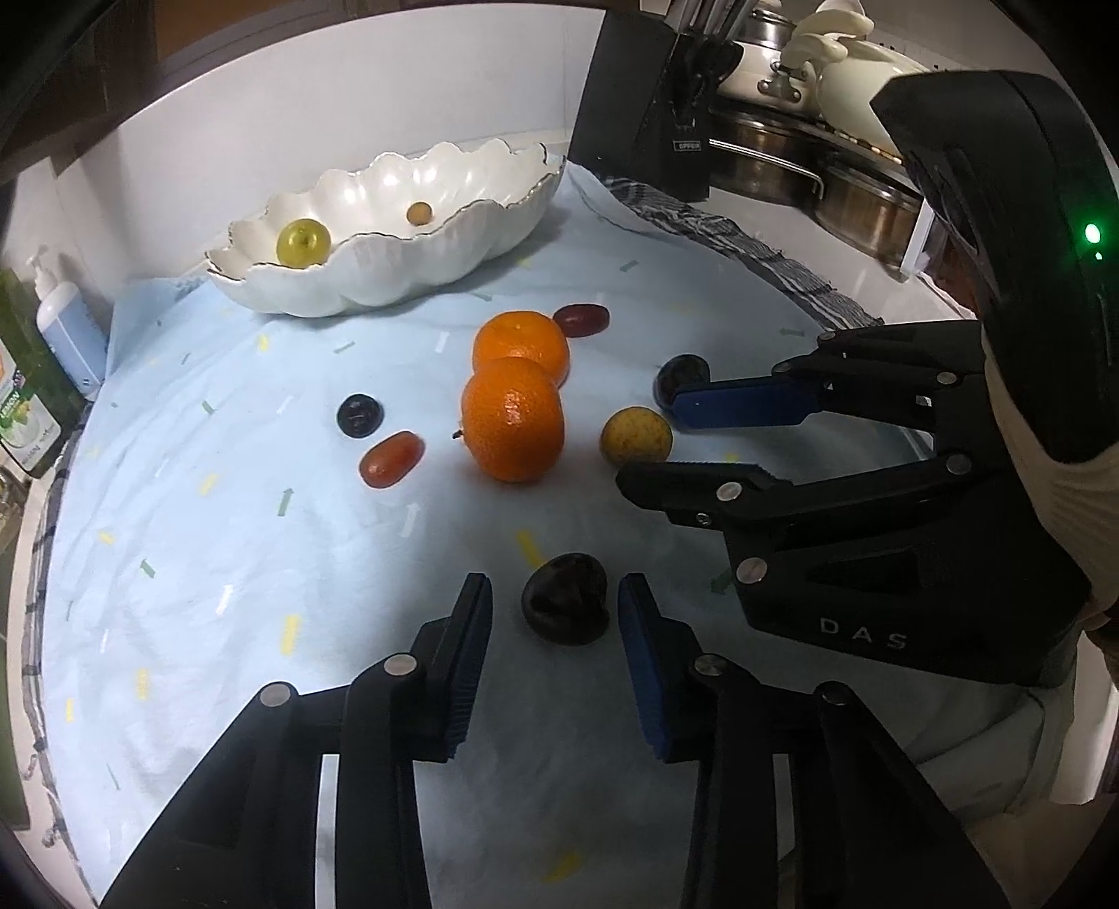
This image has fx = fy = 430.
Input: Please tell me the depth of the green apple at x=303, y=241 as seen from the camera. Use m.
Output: roughly 0.260 m
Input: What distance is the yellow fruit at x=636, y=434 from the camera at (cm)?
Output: roughly 16.0 cm
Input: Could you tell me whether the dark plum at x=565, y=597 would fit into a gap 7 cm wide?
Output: yes
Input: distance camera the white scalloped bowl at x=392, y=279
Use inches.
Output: roughly 8.2 in
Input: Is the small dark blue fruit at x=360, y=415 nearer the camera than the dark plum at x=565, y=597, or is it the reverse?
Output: the dark plum
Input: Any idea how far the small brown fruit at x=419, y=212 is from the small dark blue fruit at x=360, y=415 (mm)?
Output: roughly 243 mm
